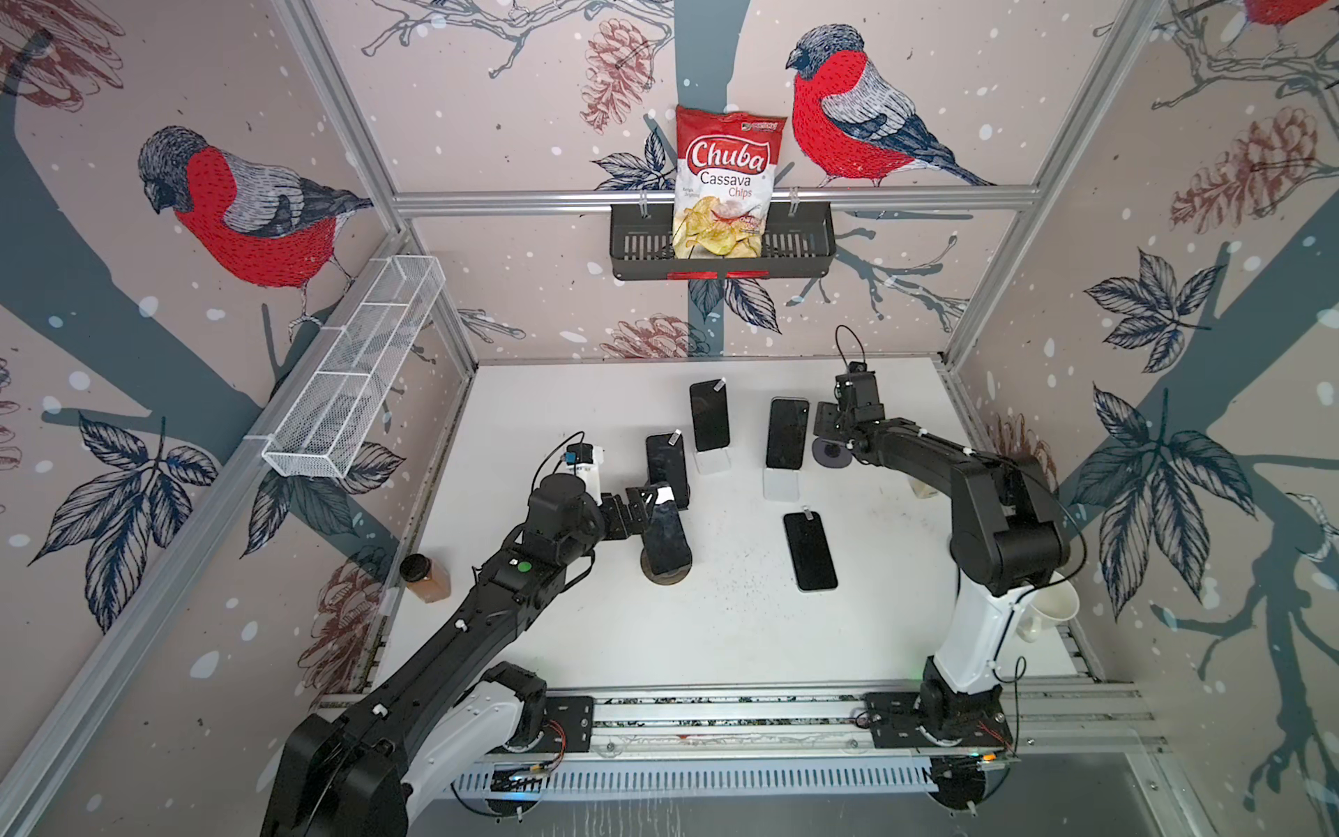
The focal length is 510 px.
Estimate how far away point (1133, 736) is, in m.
0.736
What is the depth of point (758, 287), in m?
1.139
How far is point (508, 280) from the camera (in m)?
1.100
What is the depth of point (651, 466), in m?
0.928
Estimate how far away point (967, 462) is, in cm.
57.1
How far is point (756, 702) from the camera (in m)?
0.776
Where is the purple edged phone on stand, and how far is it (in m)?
(667, 462), 0.933 m
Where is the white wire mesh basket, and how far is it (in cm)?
(390, 314), 89.0 cm
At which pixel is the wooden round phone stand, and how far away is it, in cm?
(667, 577), 86.5 cm
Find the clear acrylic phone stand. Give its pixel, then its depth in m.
(780, 484), 1.008 m
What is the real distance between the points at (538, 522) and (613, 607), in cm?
32.5
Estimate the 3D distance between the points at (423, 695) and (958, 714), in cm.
63.3
